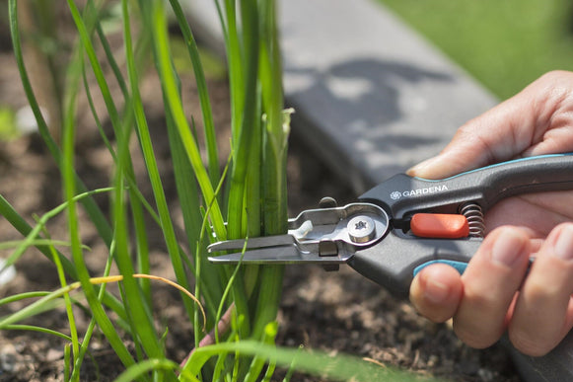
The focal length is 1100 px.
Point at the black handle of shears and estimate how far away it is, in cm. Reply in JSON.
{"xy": [482, 191], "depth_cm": 41.8}
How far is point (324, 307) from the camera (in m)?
0.479
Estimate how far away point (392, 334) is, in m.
0.460
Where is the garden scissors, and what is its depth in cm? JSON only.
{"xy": [428, 218], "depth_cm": 40.4}
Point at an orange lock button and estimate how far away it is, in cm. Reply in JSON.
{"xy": [439, 225], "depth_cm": 40.3}
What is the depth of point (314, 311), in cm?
47.6
